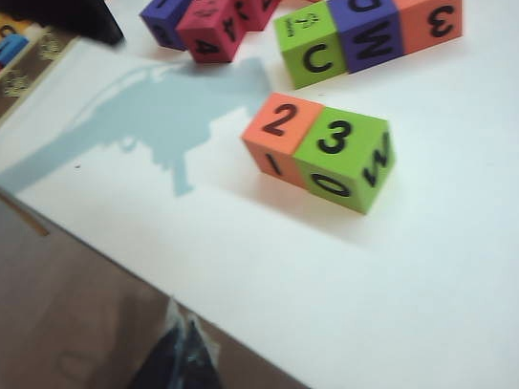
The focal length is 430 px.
(1) Are my finger tips less than 50 centimetres off from the lime-green cube @ (307, 32)? Write 1 for yes and 0 for no.
Solution: 1
(2) Relative to my gripper, is the purple block @ (366, 15) on the left or the right? Tell me briefly.
Solution: Going by the photo, right.
(3) Estimate how much forward motion is left before the fingertips draw even with the purple block @ (366, 15). Tell me briefly.
Solution: About 31.5 centimetres.
